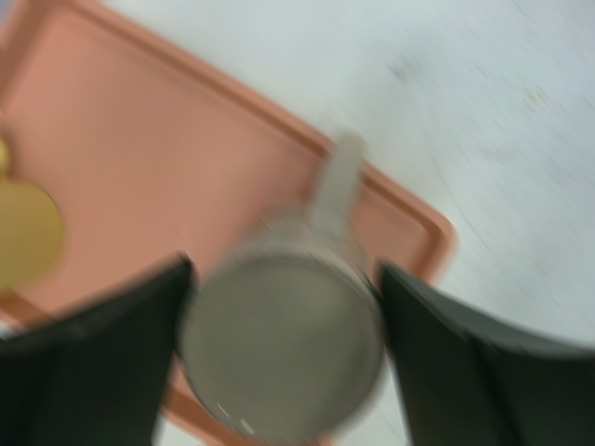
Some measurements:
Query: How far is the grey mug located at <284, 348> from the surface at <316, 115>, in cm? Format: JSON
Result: {"result_cm": 19.8}
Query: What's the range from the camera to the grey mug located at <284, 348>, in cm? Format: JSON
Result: {"result_cm": 11.5}
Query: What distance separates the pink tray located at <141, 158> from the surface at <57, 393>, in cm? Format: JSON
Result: {"result_cm": 22.2}
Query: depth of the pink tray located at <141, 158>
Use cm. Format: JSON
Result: {"result_cm": 26.3}
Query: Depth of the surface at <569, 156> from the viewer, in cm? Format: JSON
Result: {"result_cm": 26.6}
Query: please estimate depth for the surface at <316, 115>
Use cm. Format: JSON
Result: {"result_cm": 27.1}
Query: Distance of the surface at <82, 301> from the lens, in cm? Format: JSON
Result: {"result_cm": 27.5}
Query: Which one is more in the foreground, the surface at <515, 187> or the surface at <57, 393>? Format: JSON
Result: {"result": "surface at <57, 393>"}
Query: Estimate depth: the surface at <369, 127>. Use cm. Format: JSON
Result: {"result_cm": 27.0}
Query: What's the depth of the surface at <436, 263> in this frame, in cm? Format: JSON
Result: {"result_cm": 24.1}
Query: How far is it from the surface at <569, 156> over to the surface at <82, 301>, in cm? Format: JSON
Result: {"result_cm": 37.8}
